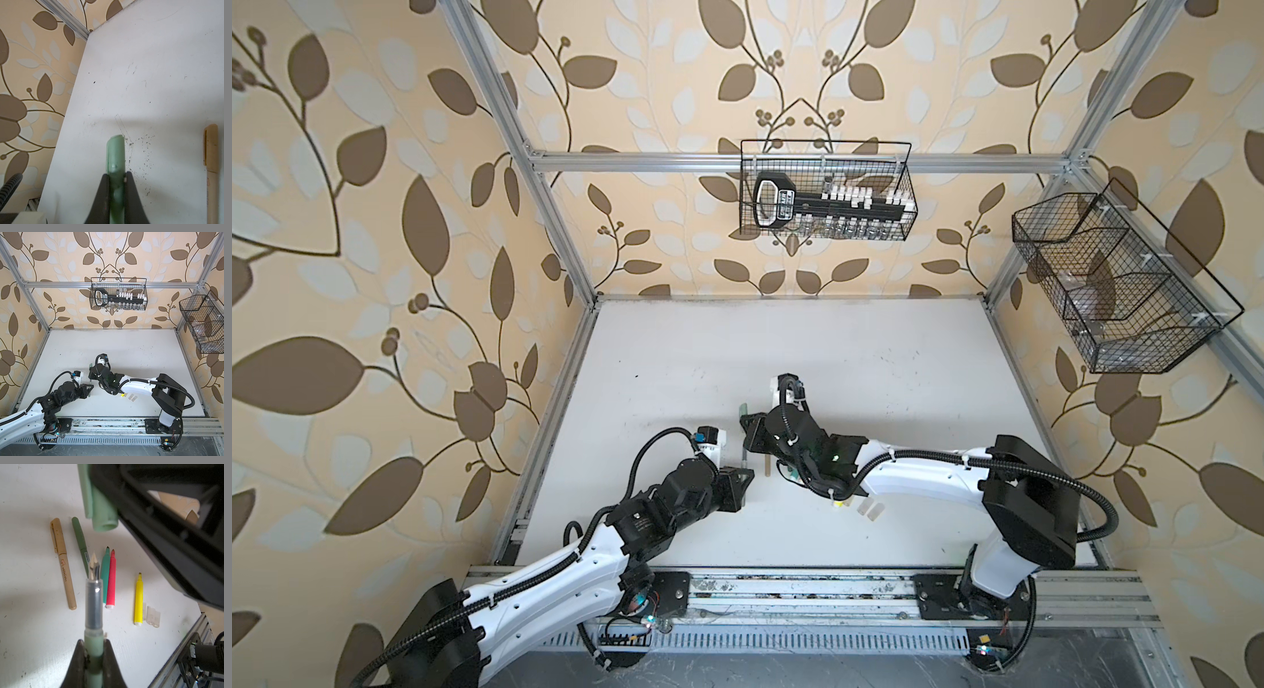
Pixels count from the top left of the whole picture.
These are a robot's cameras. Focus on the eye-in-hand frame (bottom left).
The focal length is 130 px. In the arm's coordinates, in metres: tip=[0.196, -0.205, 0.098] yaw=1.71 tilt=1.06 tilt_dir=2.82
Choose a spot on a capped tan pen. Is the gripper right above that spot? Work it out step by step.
Capped tan pen: pixel (63, 563)
Going straight down, the gripper lands at: (51, 642)
Gap right in the image ≈ -0.001 m
Gap up in the image ≈ 0.099 m
Image right, in the arm's axes = (cos(yaw), sin(yaw)) = (cos(1.71), sin(1.71)) = (-0.139, 0.990)
Image up, in the arm's axes = (-sin(yaw), cos(yaw)) = (-0.990, -0.139)
Move = gap right · image right + gap up · image up = -0.001 · (-0.139, 0.990) + 0.099 · (-0.990, -0.139) = (-0.098, -0.015) m
New position = tip + move = (0.196, -0.205) + (-0.098, -0.015) = (0.098, -0.220) m
Distance to move = √((-0.098)² + (-0.015)²) = 0.099 m
Lined up (within 0.02 m)? 0.099 ≥ 0.02, so no
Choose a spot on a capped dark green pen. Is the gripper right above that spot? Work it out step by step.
Capped dark green pen: pixel (80, 541)
Going straight down, the gripper lands at: (51, 642)
Gap right in the image ≈ 0.026 m
Gap up in the image ≈ 0.148 m
Image right, in the arm's axes = (cos(yaw), sin(yaw)) = (cos(1.71), sin(1.71)) = (-0.139, 0.990)
Image up, in the arm's axes = (-sin(yaw), cos(yaw)) = (-0.990, -0.139)
Move = gap right · image right + gap up · image up = 0.026 · (-0.139, 0.990) + 0.148 · (-0.990, -0.139) = (-0.150, 0.005) m
New position = tip + move = (0.196, -0.205) + (-0.150, 0.005) = (0.046, -0.200) m
Distance to move = √((-0.150)² + 0.005²) = 0.150 m
Lined up (within 0.02 m)? 0.150 ≥ 0.02, so no
